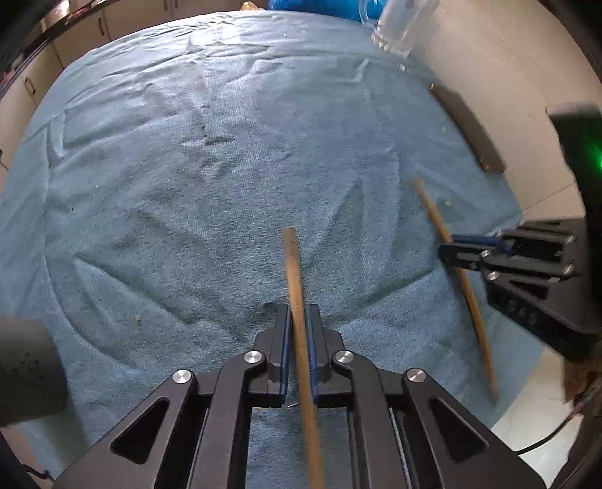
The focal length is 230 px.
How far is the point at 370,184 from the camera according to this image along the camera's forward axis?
163 mm

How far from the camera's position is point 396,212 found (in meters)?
0.16

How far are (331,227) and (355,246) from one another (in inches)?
0.79

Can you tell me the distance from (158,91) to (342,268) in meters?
0.23

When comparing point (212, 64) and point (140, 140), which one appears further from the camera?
point (212, 64)

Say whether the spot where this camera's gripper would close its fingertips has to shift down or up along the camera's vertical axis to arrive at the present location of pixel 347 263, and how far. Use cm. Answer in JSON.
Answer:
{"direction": "up", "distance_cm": 2.7}

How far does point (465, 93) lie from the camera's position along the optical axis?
1.032 ft

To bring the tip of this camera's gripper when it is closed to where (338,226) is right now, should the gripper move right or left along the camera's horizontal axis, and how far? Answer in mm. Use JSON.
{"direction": "right", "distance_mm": 26}

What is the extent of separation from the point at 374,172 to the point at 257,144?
0.09m

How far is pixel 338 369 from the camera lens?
0.237 feet

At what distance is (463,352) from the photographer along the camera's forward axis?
0.465ft

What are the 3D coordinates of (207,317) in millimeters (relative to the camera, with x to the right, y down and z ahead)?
(-50, 36, 117)

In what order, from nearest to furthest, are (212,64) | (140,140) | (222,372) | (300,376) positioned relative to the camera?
1. (222,372)
2. (300,376)
3. (140,140)
4. (212,64)

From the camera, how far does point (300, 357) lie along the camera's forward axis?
0.11 m

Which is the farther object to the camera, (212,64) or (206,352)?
(212,64)

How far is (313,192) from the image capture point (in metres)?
0.15

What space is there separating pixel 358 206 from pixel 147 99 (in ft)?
0.70

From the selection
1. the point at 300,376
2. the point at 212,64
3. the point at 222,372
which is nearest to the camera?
the point at 222,372

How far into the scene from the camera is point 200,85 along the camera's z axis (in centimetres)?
16.0

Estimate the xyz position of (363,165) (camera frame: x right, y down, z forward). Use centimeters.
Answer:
(5.0, -6.7, 16.7)

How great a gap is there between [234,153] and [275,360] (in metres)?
0.13

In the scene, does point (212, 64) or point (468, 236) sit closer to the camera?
point (468, 236)

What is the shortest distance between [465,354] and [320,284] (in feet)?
0.47

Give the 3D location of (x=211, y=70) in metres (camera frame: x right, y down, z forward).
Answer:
(-0.088, -0.183, 0.168)

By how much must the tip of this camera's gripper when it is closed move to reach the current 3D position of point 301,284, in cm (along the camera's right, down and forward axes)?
(0.2, -1.6, 0.2)

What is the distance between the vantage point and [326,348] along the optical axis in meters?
0.08

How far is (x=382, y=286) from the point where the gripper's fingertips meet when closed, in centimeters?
5.8
